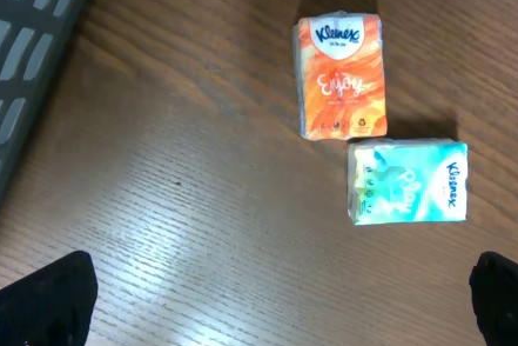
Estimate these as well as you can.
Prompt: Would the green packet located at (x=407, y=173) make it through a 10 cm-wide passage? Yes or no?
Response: yes

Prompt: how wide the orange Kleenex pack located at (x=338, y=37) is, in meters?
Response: 0.054 m

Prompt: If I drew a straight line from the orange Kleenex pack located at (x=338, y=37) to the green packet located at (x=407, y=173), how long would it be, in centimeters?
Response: 9.3 cm

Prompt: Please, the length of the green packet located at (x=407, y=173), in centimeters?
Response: 7.4 cm

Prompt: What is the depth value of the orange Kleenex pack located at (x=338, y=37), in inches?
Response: 9.0 in

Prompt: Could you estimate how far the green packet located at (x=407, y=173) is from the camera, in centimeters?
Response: 23.6 cm

